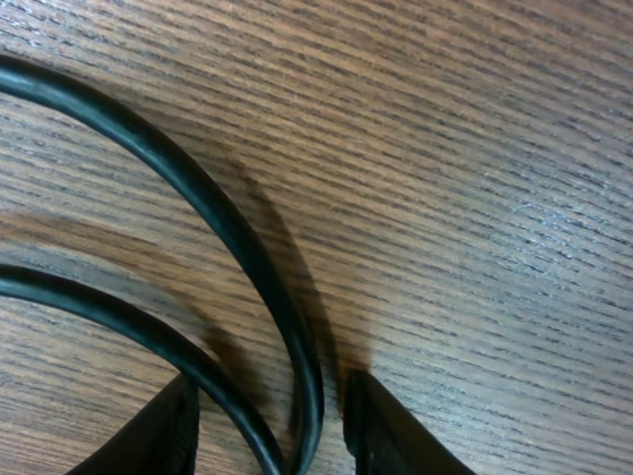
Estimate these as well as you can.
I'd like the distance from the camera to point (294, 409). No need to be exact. Approximately 0.10 meters.
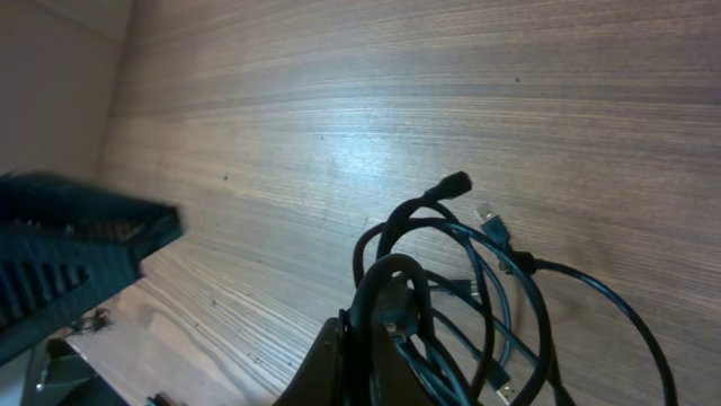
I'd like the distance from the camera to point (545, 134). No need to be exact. Approximately 0.32 meters.
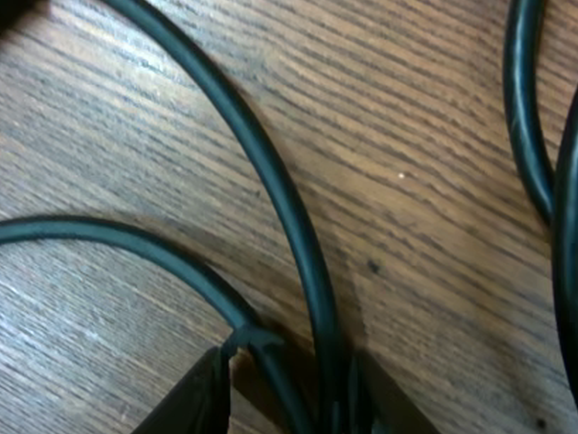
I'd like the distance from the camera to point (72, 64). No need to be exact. Approximately 0.10 meters.
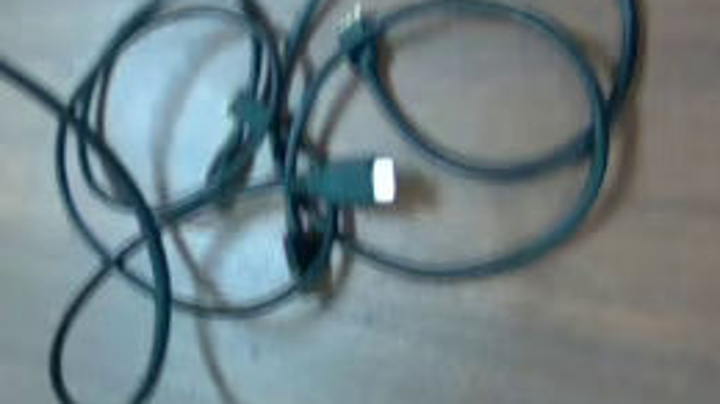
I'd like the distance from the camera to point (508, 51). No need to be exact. Approximately 0.41 meters.
